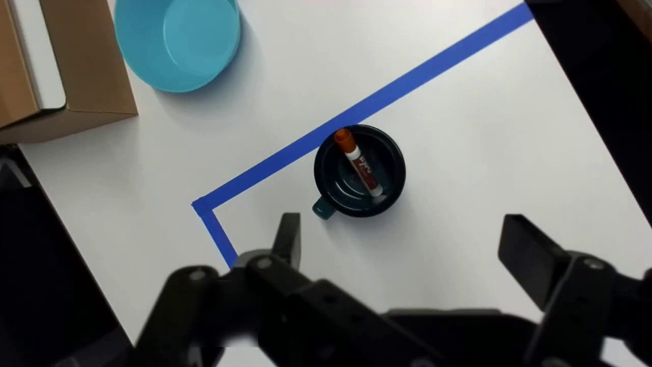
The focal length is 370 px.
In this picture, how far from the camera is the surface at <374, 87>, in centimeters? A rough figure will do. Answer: The surface at <374, 87> lies at roughly 49 centimeters from the camera.
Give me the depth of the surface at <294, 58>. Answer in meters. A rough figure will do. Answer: In this image, the depth of the surface at <294, 58> is roughly 0.51 meters.
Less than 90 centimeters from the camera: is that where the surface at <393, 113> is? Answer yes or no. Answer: yes
